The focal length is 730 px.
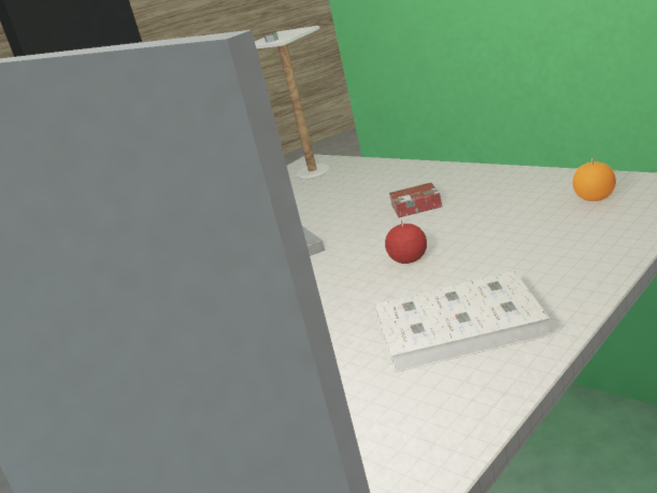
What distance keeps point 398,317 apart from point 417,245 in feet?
0.63

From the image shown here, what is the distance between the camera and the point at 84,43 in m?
2.26

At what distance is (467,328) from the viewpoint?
91.7cm

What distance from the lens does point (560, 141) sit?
1.60 meters

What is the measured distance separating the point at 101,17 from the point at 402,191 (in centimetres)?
139.0

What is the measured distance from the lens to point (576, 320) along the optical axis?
92.7 cm

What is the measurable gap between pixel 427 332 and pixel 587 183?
45.3cm

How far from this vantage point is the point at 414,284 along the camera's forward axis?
1.10m

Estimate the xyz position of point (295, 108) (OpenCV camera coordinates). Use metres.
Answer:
(-0.074, -0.308, 1.624)

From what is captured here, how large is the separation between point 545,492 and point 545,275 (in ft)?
2.45

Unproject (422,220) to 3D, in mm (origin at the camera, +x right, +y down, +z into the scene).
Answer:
(169, -48, 1317)

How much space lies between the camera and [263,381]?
1.851ft

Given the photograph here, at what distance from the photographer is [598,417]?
175.9cm

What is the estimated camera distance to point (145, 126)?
51.2cm

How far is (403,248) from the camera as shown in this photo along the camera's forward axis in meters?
1.14

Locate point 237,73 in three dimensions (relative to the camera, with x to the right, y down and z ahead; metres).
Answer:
(-0.053, -0.100, 0.424)

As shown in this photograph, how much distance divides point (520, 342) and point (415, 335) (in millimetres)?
131

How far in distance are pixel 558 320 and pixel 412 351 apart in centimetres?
19.7
